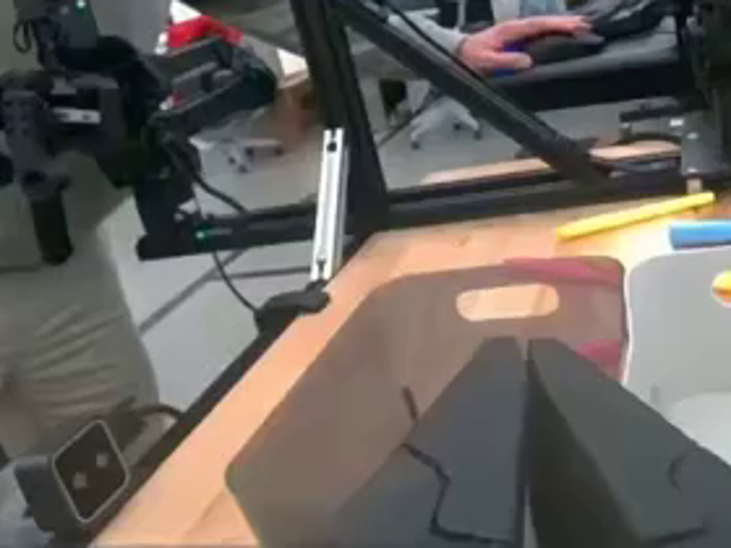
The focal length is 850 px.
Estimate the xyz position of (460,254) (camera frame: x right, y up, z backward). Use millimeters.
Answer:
(83, 17, -721)

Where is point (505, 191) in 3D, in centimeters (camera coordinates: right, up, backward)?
(13.5, 7.9, -79.6)

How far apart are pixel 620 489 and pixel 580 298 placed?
0.382m

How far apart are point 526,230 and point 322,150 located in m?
0.239

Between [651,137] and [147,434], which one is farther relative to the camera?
[651,137]

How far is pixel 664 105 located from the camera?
3.398ft

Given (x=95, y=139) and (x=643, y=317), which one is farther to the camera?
(x=95, y=139)

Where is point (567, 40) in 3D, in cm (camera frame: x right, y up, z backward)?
(27.8, 31.9, -112.0)

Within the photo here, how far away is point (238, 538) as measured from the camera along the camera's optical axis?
0.429 m

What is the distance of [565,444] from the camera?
0.082 meters

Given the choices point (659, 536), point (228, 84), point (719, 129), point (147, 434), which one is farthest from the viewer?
point (228, 84)

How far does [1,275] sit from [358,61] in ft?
1.335

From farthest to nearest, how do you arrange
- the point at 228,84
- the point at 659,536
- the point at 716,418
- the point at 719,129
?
the point at 228,84 → the point at 719,129 → the point at 716,418 → the point at 659,536

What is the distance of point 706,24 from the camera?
24.66 inches

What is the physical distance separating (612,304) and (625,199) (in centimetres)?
34.4

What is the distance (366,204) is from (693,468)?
2.495ft

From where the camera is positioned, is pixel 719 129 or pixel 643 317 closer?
pixel 643 317

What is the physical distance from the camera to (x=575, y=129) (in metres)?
1.016

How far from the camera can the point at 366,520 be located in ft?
0.206

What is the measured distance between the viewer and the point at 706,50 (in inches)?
25.75

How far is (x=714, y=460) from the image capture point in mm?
71

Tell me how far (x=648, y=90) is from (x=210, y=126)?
0.543m

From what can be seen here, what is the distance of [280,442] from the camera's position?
363mm
